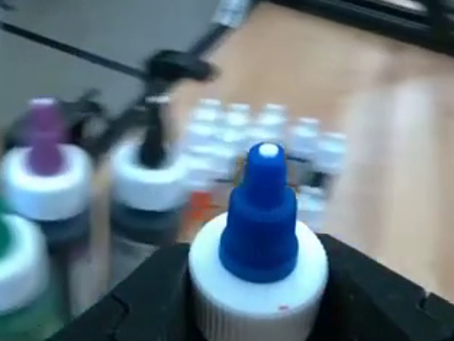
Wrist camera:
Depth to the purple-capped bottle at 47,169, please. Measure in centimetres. About 15.4 centimetres.
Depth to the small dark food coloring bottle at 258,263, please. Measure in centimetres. About 8.3 centimetres.
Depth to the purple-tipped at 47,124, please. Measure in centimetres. About 14.8 centimetres.
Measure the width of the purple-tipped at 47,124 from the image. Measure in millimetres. About 11 millimetres.
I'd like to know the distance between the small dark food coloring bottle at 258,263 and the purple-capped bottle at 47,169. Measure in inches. About 3.8 inches.
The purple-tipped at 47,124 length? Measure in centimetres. About 2.5 centimetres.
